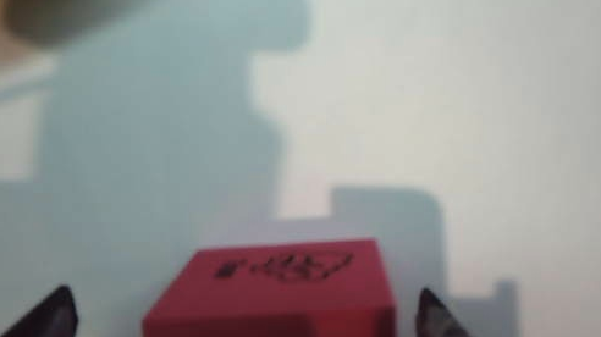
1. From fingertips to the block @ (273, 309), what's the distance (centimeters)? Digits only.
1.7
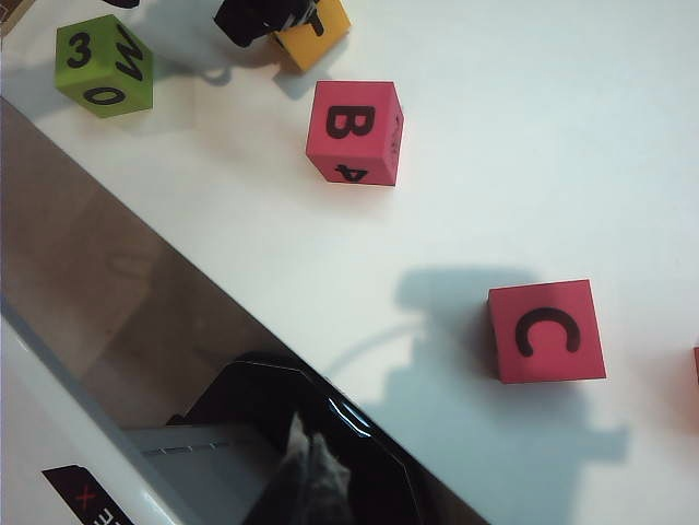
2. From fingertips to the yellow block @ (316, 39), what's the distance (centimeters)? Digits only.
33.2
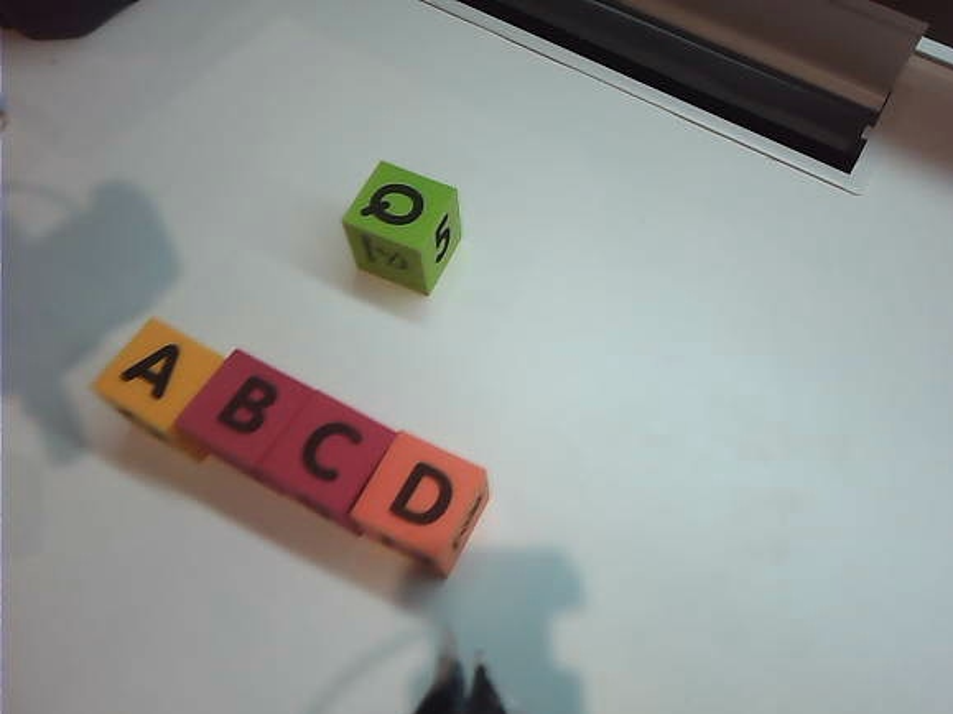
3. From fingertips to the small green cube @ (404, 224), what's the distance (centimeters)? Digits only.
37.6
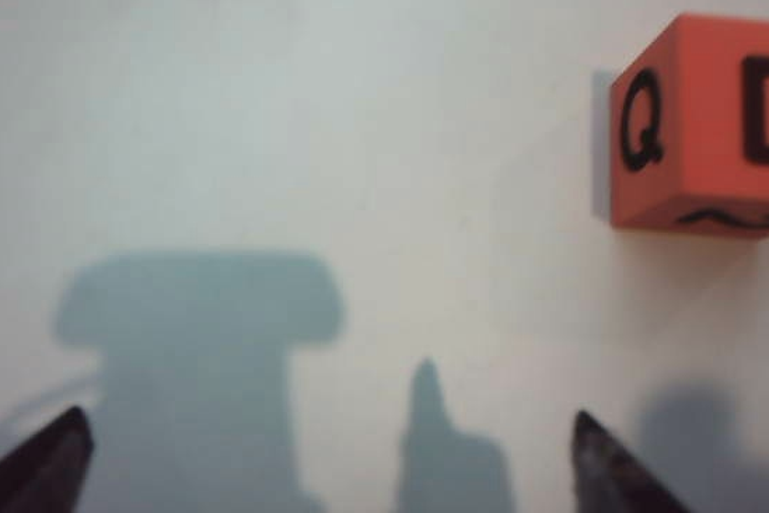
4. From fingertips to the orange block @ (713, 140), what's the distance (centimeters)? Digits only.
13.0
